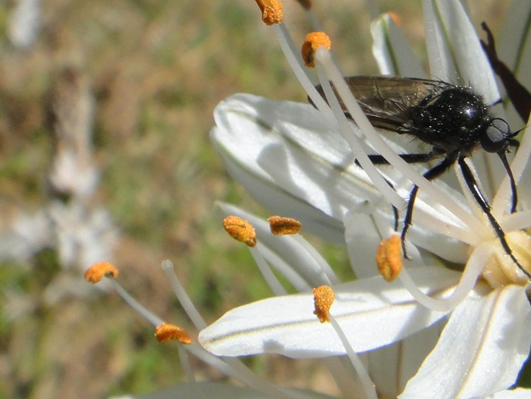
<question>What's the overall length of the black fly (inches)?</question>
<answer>0.5 in.</answer>
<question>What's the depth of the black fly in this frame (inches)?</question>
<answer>2.3 in.</answer>
